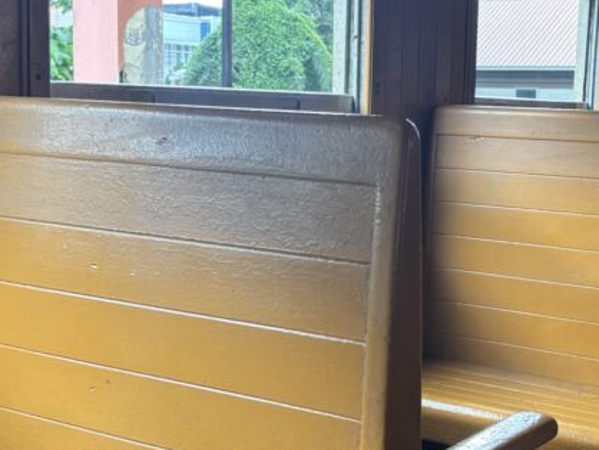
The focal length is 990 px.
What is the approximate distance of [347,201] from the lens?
4.66 feet

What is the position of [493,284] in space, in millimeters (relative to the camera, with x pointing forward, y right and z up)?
(3196, 638, -196)

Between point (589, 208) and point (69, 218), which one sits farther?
point (589, 208)

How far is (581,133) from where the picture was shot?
2.98 metres

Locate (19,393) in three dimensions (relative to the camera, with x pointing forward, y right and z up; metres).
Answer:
(1.84, -0.49, -0.30)

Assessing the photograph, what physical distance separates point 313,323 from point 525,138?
6.07 ft

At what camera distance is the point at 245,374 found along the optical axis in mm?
1536

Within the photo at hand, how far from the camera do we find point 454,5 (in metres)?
3.57

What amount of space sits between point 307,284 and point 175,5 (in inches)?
58.1

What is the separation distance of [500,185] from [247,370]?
1826 millimetres

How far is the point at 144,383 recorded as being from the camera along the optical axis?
1.66 metres

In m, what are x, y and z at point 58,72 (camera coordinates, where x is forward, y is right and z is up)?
(2.45, -0.57, 0.37)

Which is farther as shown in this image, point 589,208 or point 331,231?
point 589,208

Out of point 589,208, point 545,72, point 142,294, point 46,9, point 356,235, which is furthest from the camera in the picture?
point 545,72

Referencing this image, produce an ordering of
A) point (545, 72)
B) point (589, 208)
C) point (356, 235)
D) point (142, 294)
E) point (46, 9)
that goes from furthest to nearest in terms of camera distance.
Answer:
point (545, 72) → point (589, 208) → point (46, 9) → point (142, 294) → point (356, 235)

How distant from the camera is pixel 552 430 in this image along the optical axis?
5.41 feet

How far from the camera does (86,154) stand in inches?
68.7

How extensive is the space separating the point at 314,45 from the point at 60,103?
4.92 feet

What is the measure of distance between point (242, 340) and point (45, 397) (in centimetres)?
46

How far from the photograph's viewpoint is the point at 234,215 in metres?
1.55

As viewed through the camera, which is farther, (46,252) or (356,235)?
(46,252)

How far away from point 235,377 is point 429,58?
218cm

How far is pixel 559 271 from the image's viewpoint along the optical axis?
304cm
